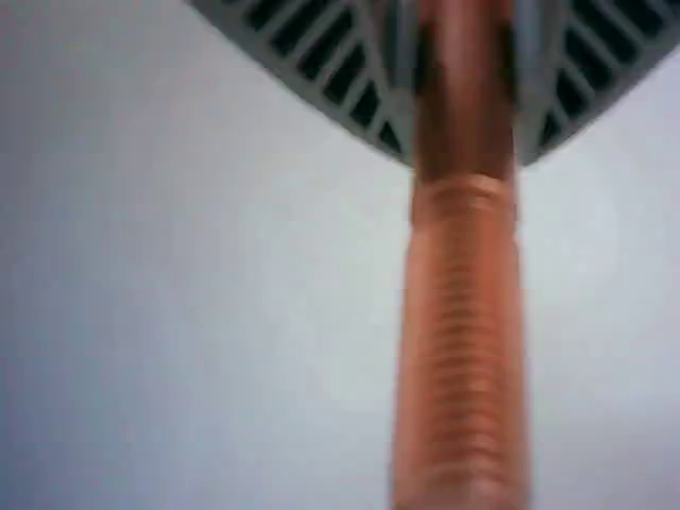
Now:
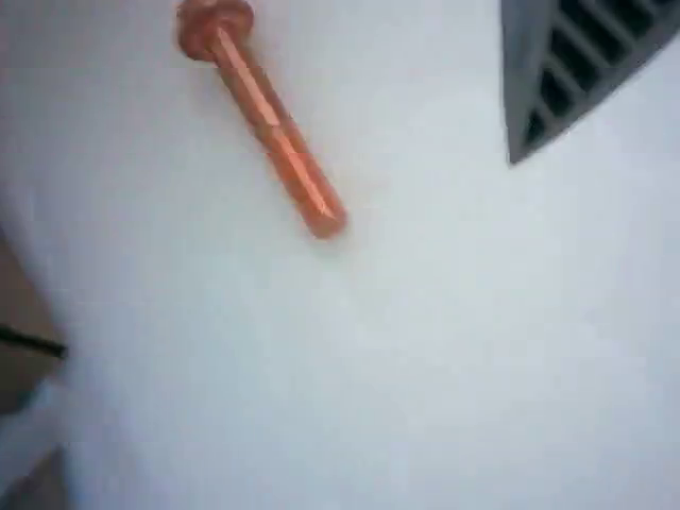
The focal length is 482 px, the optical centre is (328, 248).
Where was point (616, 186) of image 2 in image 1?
out of view
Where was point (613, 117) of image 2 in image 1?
out of view
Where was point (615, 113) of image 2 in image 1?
out of view
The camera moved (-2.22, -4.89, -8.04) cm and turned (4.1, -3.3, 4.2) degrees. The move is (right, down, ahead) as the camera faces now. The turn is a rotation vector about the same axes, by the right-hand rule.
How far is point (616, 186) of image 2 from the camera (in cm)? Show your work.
Same point in image 1: out of view, so can't triangulate
Depth ≈ 22.7 cm
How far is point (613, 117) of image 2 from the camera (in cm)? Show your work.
Same point in image 1: out of view, so can't triangulate
Depth ≈ 21.6 cm
